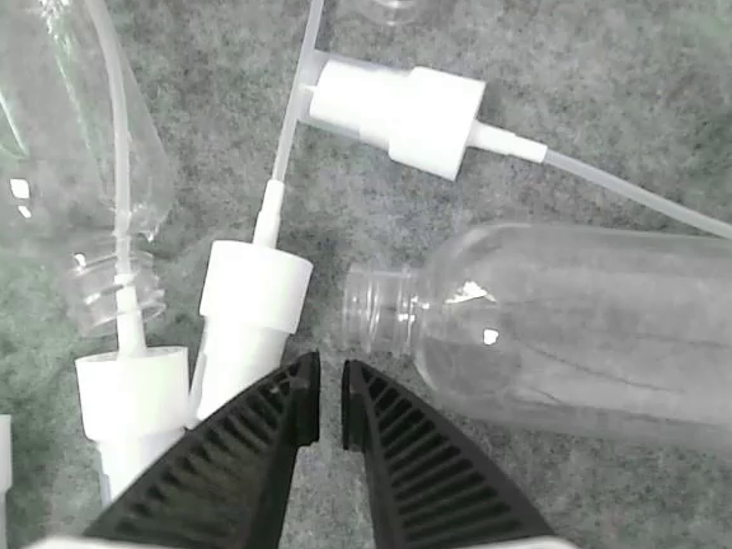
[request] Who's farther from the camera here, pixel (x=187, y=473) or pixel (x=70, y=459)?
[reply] Pixel (x=70, y=459)
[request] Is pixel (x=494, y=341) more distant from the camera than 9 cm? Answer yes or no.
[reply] Yes
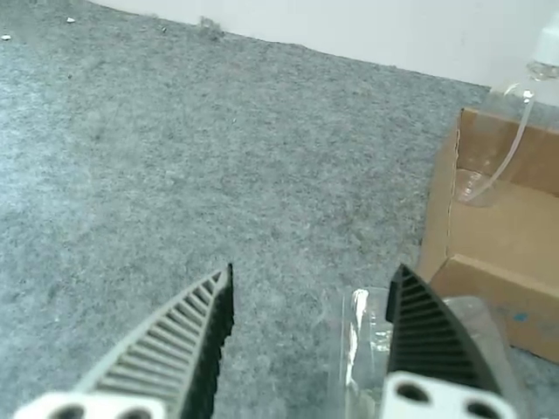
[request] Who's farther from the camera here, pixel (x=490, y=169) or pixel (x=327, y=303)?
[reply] Pixel (x=490, y=169)
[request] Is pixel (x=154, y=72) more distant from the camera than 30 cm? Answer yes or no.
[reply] Yes
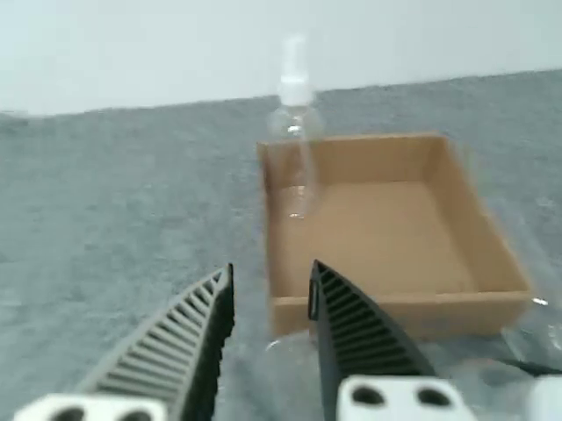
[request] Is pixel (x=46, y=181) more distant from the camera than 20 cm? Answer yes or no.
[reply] Yes
